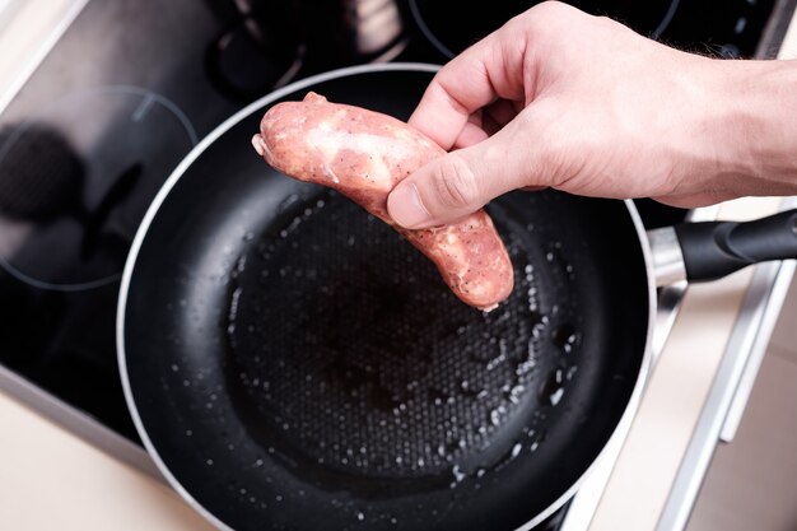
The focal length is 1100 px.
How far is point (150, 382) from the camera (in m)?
0.506
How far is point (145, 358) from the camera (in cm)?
50.8
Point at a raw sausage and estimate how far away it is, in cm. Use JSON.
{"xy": [374, 173], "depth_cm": 43.6}
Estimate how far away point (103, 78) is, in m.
0.521
